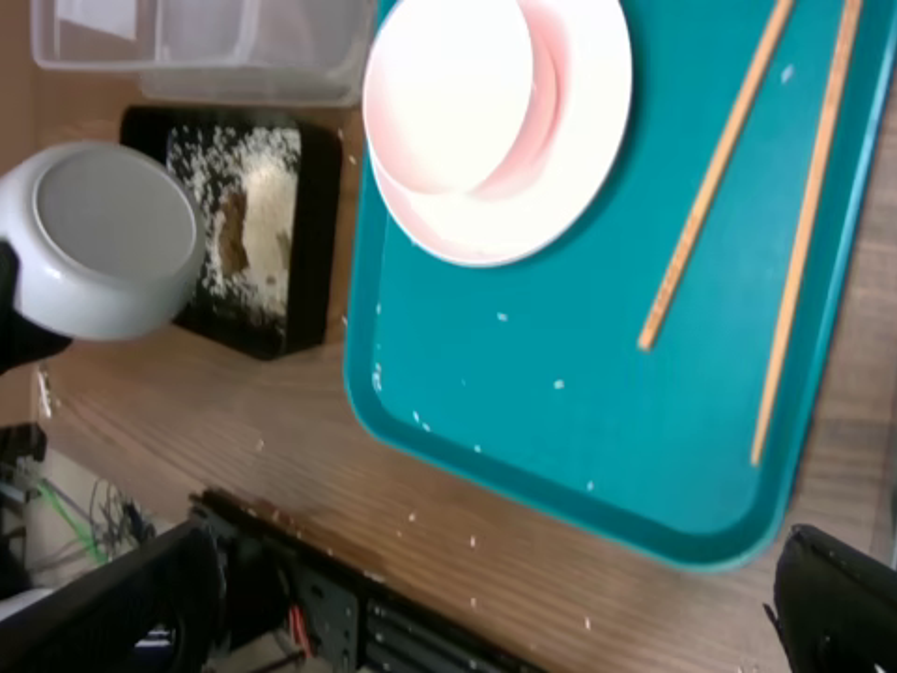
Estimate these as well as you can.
Input: how far ahead along the gripper direction is the plate seen at (483, 230)
Give it in centimeters. Tell me briefly.
Output: 28.9 cm ahead.
Input: Is the arm lined up on the plate seen at (483, 230), give or take 5 cm? Answer yes or no.
Output: Yes
